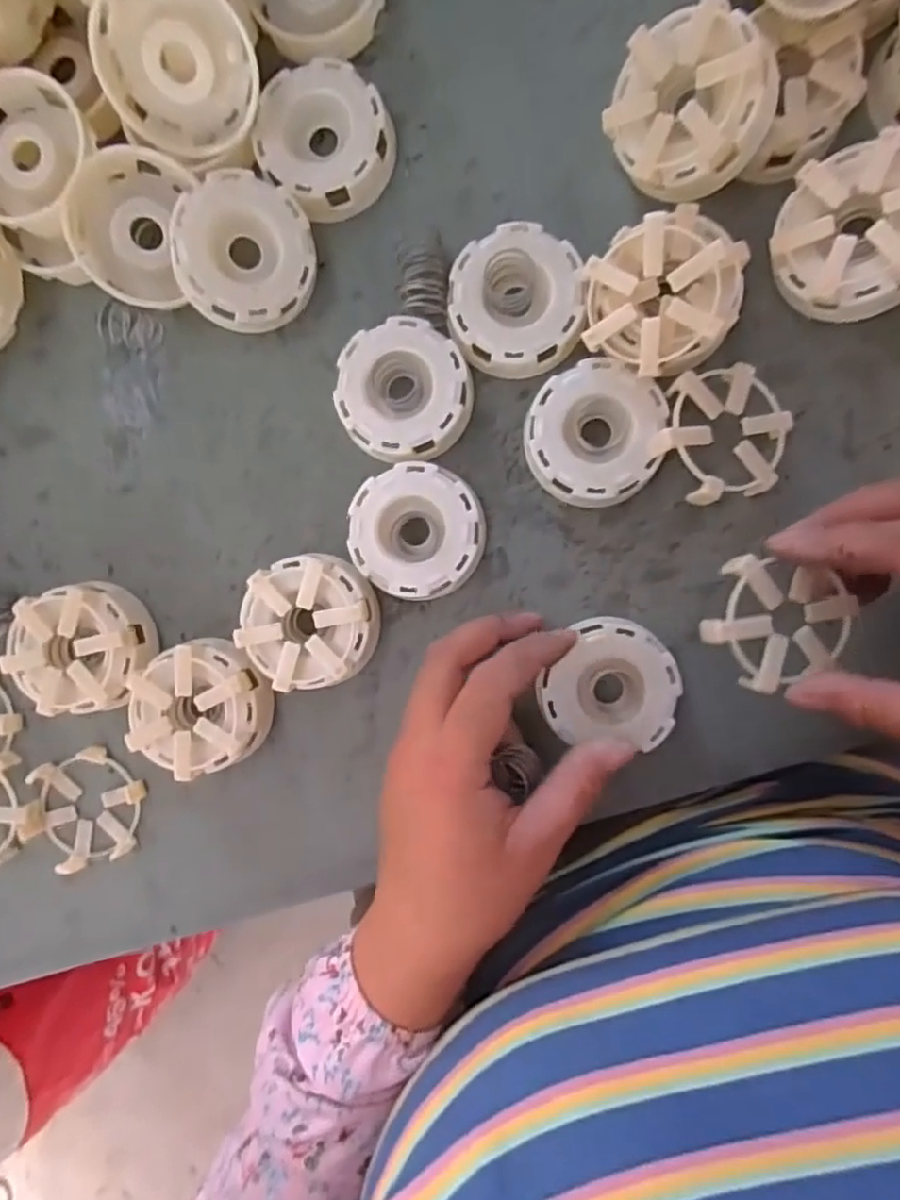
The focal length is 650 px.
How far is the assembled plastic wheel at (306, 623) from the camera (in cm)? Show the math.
Edges: (233, 632), (380, 632)
Actual size ≈ 7.3 cm
Size in the image = 380 - 233 = 147 px
Distance = focal length * actual size / size in the image = 650 * 7.3 / 147 = 32.3 cm
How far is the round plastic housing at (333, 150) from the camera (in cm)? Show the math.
Edges: (324, 58), (324, 223)
Actual size ≈ 8.1 cm
Size in the image = 223 - 58 = 165 px
Distance = focal length * actual size / size in the image = 650 * 8.1 / 165 = 31.9 cm
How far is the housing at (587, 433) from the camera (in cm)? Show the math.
Edges: (596, 357), (596, 508)
Actual size ≈ 7.3 cm
Size in the image = 508 - 357 = 151 px
Distance = focal length * actual size / size in the image = 650 * 7.3 / 151 = 31.4 cm
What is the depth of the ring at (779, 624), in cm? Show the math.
Edges: (720, 569), (854, 621)
Actual size ≈ 6.1 cm
Size in the image = sqrt((854 - 720)^2 + (621 - 569)^2) = 144 px
Distance = focal length * actual size / size in the image = 650 * 6.1 / 144 = 27.5 cm
